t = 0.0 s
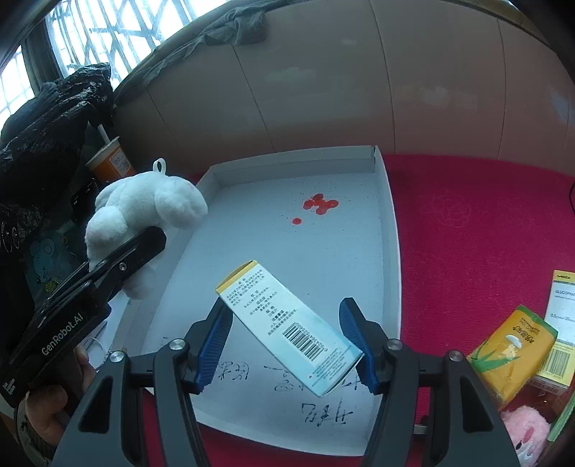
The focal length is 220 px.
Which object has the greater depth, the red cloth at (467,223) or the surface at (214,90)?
the surface at (214,90)
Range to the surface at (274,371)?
about 15.5 centimetres
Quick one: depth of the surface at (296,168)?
about 29.6 centimetres
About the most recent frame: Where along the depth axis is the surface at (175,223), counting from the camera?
about 11.4 centimetres
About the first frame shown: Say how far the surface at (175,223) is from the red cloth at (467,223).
about 27.0 centimetres
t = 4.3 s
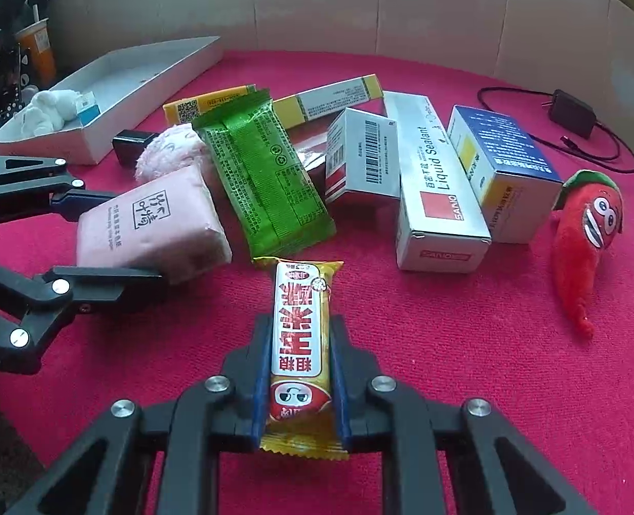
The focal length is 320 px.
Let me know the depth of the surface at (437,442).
about 6.7 centimetres
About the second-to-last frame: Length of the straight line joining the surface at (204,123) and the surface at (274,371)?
about 38.4 centimetres
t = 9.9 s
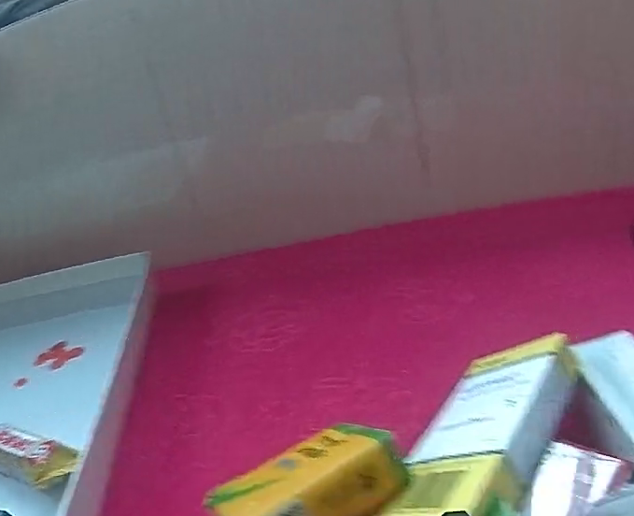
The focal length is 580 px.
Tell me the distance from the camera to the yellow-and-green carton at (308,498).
about 20.0 centimetres
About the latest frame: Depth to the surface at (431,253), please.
about 44.4 centimetres
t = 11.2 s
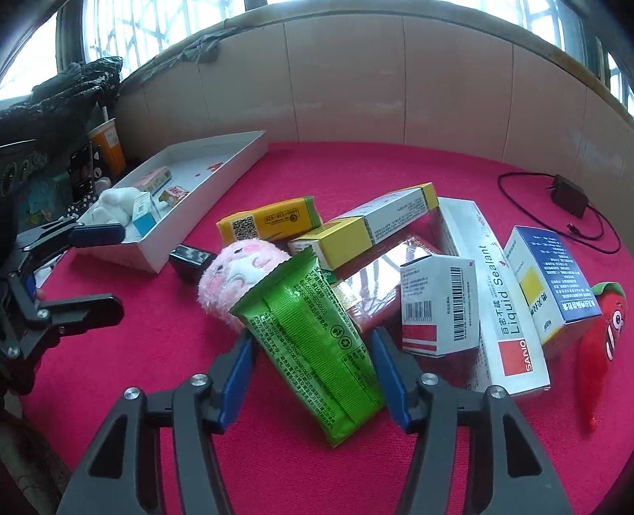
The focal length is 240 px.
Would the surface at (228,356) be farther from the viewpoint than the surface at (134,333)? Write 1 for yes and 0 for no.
0
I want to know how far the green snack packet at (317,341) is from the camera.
about 10.4 centimetres
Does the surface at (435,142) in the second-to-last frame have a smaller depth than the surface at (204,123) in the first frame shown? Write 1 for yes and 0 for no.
0
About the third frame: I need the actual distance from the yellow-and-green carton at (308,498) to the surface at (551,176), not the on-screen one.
about 40.0 centimetres
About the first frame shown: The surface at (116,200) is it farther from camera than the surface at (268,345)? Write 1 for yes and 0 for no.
1
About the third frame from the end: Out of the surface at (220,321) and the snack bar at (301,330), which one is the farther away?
the surface at (220,321)
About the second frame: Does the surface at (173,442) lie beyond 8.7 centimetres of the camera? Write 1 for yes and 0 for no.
0
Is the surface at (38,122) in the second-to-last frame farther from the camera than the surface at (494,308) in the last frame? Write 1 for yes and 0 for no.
1
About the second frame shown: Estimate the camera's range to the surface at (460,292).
about 15.2 centimetres
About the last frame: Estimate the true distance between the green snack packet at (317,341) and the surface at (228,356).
about 3.9 centimetres
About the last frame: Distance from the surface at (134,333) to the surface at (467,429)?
about 24.5 centimetres
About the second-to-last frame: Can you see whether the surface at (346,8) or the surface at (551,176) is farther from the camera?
the surface at (551,176)
